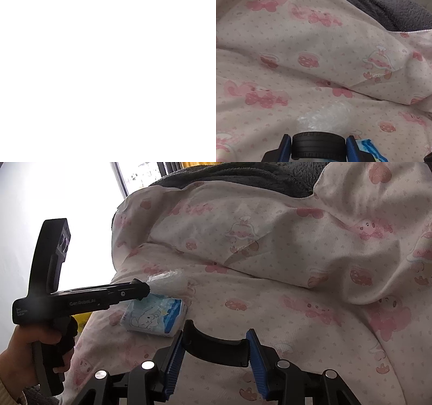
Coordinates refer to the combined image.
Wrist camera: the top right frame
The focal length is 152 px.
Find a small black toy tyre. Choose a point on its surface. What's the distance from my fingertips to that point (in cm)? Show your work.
Where the fingertips would meet: pixel (317, 140), depth ≈ 13.1 cm
Small black toy tyre: pixel (318, 149), depth ≈ 10.6 cm
Ahead = object depth − fingertip depth = 10.6 − 13.1 = -2.5 cm
Right of the fingertips ≈ 0.0 cm
Down from the fingertips ≈ 0.1 cm
Straight-line distance = √(ahead² + right² + down²) = √((-2.5)² + 0.0² + 0.1²) = 2.5 cm
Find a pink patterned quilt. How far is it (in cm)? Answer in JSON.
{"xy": [270, 60], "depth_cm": 20.7}
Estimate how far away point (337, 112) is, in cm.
15.1
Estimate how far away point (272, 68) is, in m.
0.213
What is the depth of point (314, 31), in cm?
19.4
